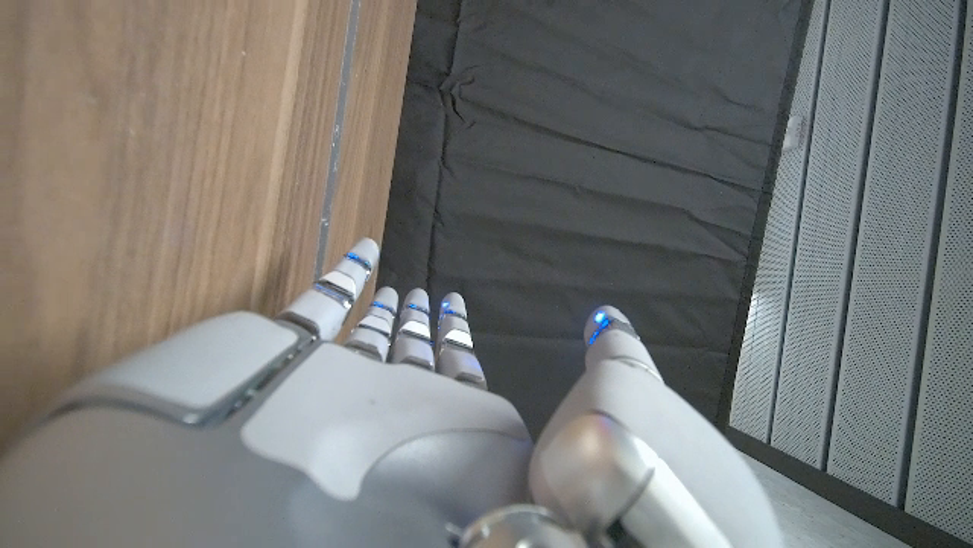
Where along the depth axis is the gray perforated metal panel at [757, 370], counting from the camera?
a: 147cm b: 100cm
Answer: a
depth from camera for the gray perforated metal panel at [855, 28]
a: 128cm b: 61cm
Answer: a
